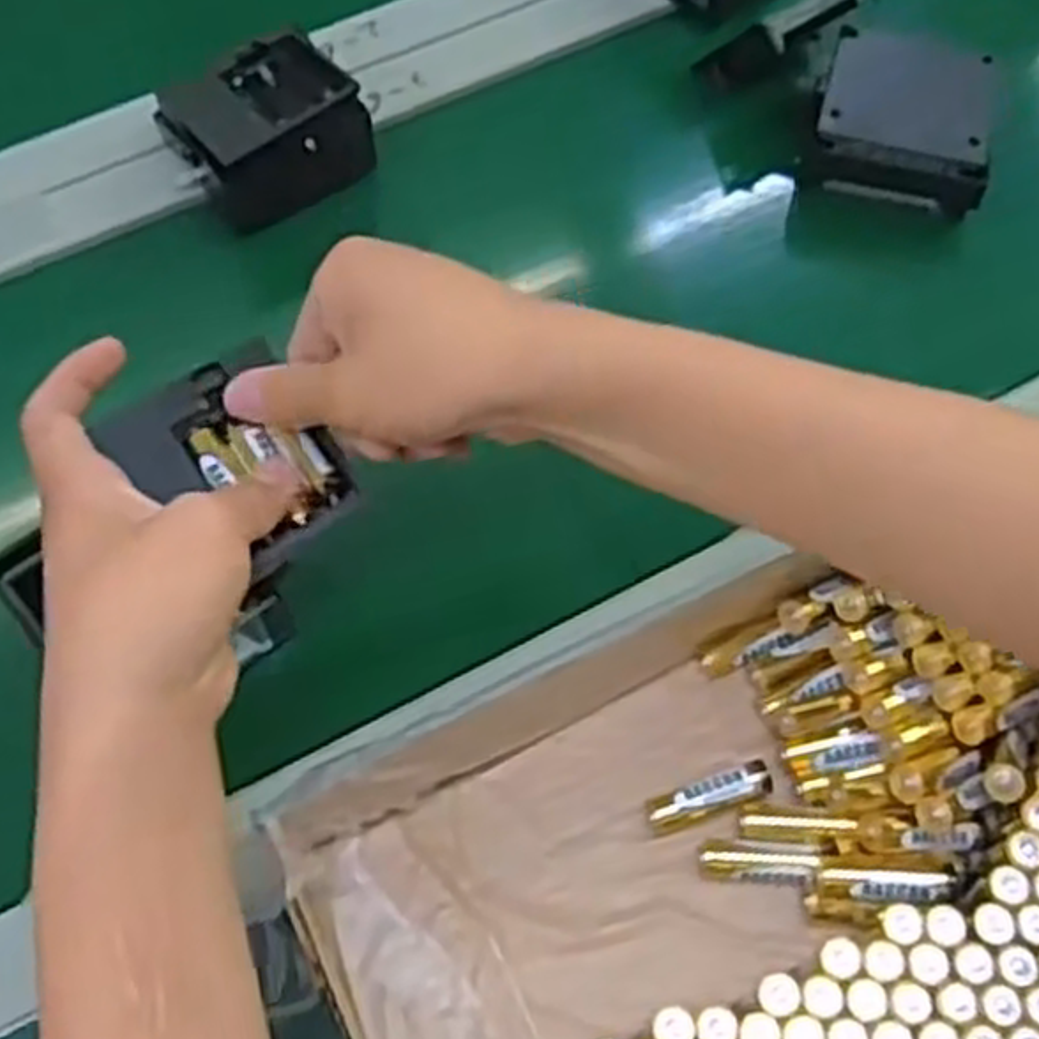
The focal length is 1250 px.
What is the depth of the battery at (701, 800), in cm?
48.2
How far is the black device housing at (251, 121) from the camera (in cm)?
64.1
